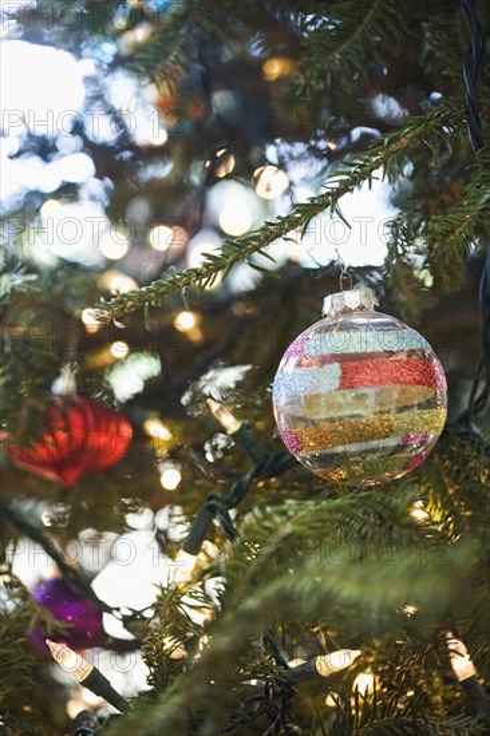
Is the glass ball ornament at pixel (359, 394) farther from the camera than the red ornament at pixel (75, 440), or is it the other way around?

It's the red ornament.

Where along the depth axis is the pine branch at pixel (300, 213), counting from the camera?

Estimated at 62.0 centimetres.

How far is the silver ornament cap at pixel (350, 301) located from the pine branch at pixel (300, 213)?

5.3 centimetres

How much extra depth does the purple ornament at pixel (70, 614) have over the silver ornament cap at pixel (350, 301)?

Close to 21.4 centimetres.

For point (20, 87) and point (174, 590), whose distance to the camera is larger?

I'd go with point (20, 87).

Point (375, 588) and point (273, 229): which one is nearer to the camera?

Should be point (375, 588).

